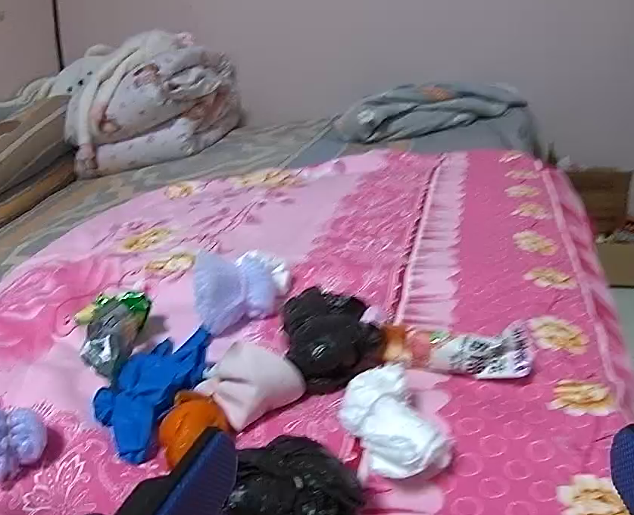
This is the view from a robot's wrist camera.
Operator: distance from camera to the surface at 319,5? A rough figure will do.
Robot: 172 centimetres.
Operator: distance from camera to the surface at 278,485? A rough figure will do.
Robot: 20 centimetres.
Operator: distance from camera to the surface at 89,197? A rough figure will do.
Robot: 146 centimetres.
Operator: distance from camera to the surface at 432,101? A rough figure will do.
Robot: 133 centimetres.
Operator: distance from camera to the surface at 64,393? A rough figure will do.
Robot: 38 centimetres.
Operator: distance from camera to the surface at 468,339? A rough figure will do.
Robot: 33 centimetres.
